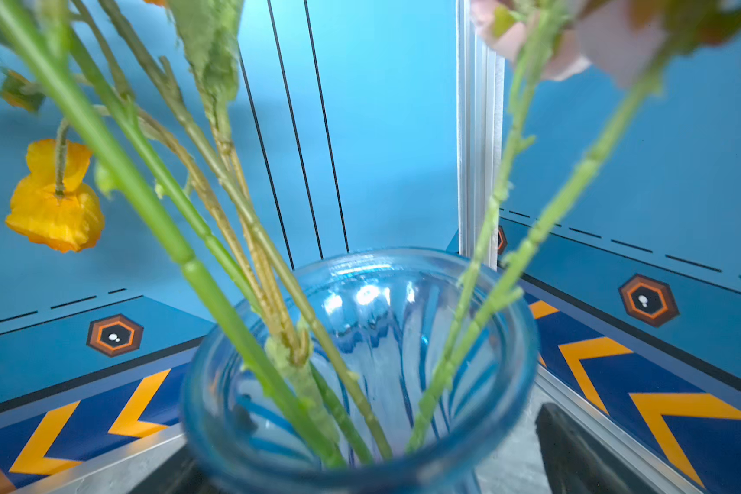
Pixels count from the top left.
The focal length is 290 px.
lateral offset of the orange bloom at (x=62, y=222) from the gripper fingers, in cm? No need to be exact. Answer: 22 left
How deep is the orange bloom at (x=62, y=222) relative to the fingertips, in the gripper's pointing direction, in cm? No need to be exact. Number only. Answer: 13
